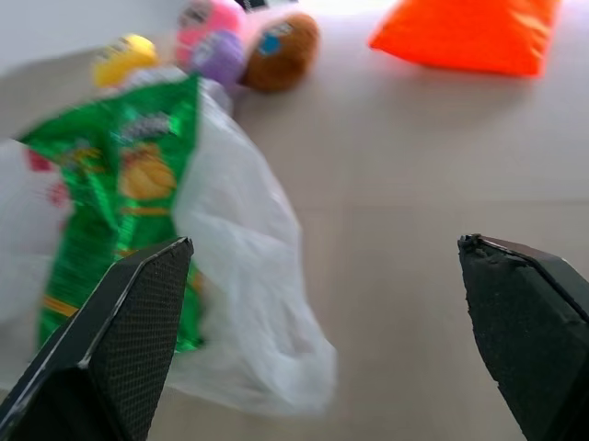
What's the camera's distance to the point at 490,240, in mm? I'd estimate 91 mm.
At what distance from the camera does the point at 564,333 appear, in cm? It's roughly 6.0 cm from the lens.
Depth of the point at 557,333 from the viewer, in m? It's 0.062 m away.
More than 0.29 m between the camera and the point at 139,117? No.
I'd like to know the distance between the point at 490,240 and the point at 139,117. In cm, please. Straight line: 18.1 cm.
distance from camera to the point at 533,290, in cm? About 6.8 cm.
